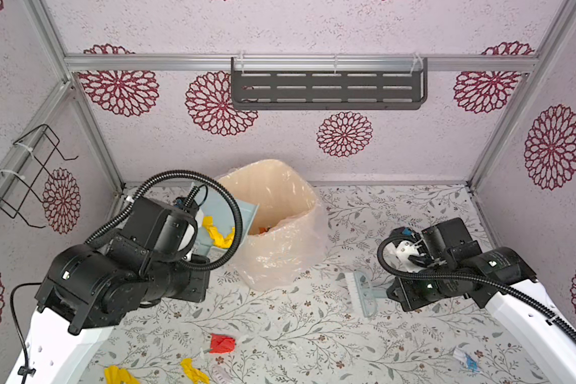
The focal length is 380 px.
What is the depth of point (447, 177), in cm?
127.1
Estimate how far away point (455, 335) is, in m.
0.92
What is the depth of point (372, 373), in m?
0.86
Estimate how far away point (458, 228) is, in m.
0.59
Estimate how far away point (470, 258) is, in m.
0.53
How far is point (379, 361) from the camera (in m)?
0.88
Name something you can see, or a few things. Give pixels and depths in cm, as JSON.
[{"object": "blue white scrap", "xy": [462, 356], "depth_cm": 86.9}, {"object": "red paper scrap small", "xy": [218, 343], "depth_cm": 88.9}, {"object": "white pink scrap near yellow", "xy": [221, 375], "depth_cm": 84.8}]
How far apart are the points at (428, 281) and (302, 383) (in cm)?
39.0
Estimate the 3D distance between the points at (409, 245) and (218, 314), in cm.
50.9
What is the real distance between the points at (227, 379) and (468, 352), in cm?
56.5
